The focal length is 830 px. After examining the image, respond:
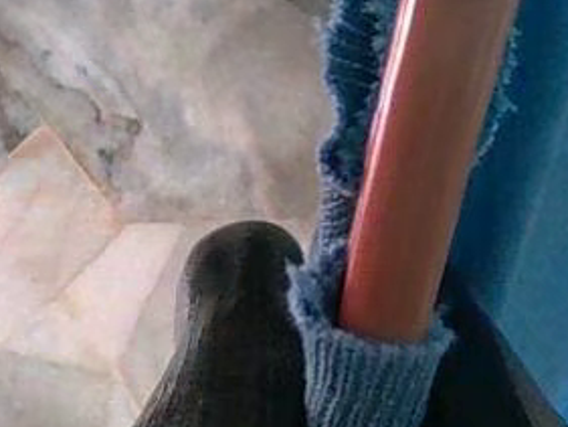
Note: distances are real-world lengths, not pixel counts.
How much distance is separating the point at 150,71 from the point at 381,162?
0.924 metres

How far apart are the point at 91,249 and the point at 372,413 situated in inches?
33.93

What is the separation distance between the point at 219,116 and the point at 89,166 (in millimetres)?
167

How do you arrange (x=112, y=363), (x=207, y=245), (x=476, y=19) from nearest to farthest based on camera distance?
1. (x=476, y=19)
2. (x=207, y=245)
3. (x=112, y=363)

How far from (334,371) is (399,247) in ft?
0.034

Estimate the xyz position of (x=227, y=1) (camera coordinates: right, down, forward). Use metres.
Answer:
(-0.069, -0.249, 0.952)

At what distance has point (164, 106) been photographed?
0.929 metres

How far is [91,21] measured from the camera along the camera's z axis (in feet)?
3.336

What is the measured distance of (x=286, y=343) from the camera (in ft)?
0.213

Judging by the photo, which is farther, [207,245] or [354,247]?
[207,245]

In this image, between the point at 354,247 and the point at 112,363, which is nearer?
the point at 354,247

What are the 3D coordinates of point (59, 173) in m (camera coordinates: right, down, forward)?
(-0.266, -0.047, 0.948)

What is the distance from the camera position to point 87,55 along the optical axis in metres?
0.999

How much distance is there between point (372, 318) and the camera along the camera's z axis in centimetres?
6.2

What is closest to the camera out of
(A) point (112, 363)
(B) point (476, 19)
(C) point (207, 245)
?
(B) point (476, 19)

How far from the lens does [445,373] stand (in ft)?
0.208

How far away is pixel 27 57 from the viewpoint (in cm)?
103.3

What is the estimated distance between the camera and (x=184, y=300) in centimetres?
7.9

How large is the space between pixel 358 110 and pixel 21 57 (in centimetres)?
104.5

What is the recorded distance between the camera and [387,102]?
0.060m

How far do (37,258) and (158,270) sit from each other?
0.525ft

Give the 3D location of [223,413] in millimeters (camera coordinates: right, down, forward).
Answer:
(-5, 15, 59)
